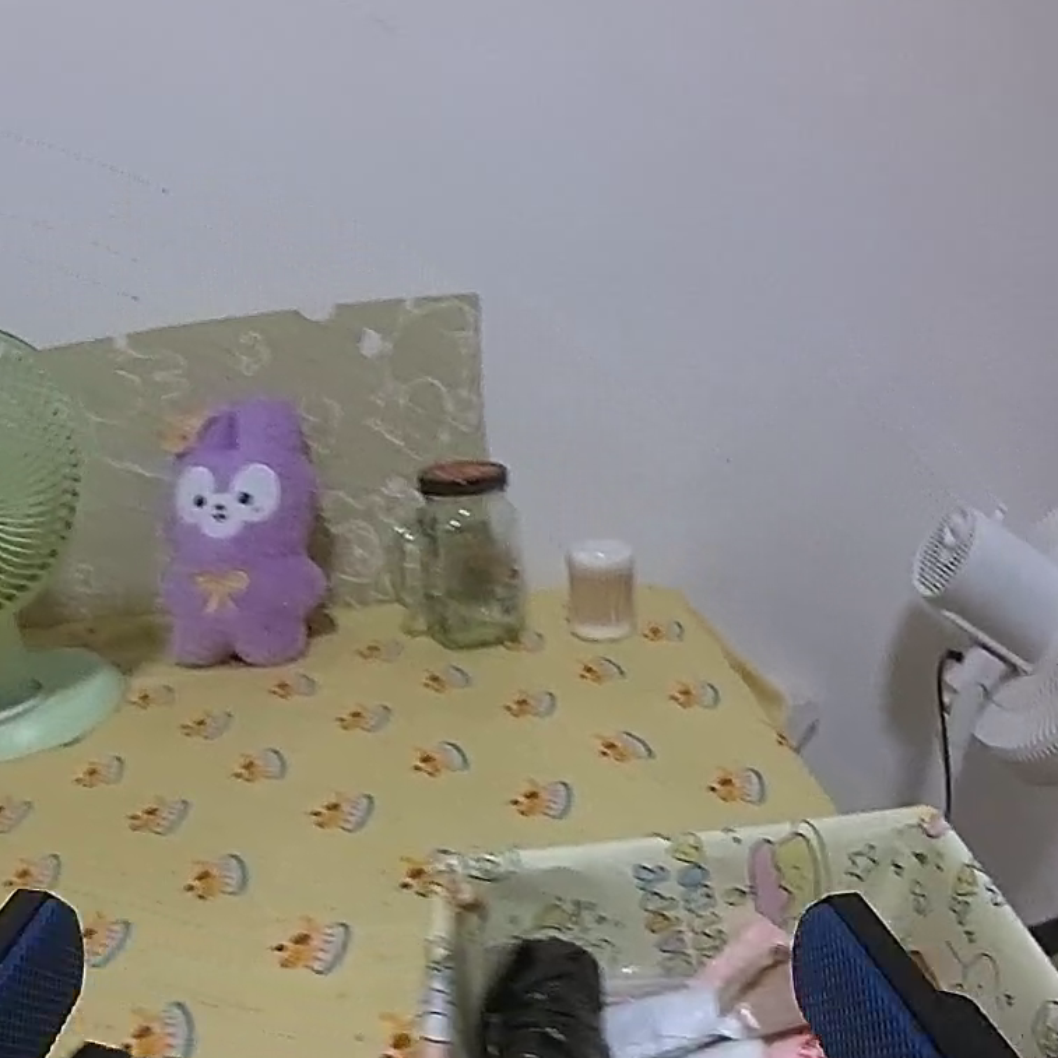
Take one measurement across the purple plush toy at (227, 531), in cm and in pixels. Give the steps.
Actual size ~ 11.9 cm
Endpoints: (169, 531), (310, 531)
Size in pixels = 310 - 169 = 141 px
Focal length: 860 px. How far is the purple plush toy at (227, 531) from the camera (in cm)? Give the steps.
Depth = focal length * actual size / size in pixels = 860 * 11.9 / 141 = 72.6 cm
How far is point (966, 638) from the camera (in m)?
0.689
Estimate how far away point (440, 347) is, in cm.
72.0
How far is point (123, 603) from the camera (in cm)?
80.3
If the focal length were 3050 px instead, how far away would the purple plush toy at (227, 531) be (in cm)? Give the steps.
Depth = focal length * actual size / size in pixels = 3050 * 11.9 / 141 = 257.4 cm
